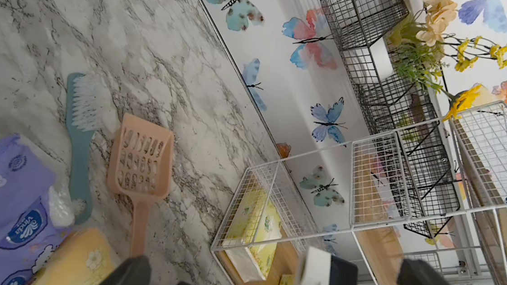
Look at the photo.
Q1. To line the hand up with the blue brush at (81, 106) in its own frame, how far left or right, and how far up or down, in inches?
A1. left: 8.9 inches; down: 3.1 inches

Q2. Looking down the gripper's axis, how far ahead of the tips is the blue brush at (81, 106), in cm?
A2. 25.5 centimetres

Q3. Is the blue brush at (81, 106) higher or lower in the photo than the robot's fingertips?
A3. higher

